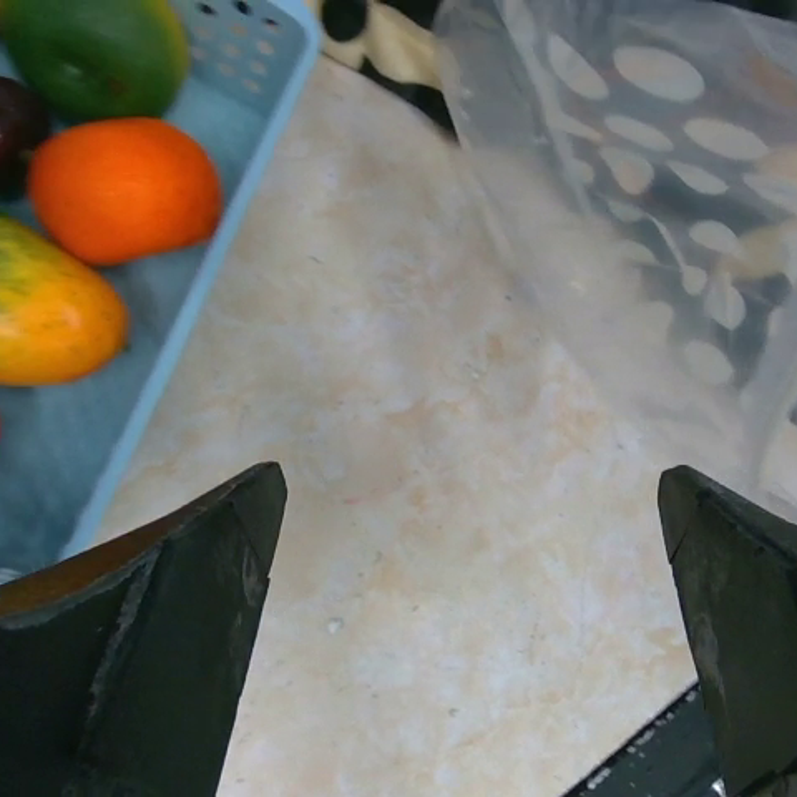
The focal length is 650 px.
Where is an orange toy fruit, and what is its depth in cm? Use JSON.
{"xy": [122, 190], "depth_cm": 26.6}
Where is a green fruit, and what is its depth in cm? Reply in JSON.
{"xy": [103, 58], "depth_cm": 28.5}
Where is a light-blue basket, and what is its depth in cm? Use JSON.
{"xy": [30, 510], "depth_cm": 29.1}
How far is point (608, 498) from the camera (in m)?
0.455
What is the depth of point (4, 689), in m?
0.062
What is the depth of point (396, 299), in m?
0.400
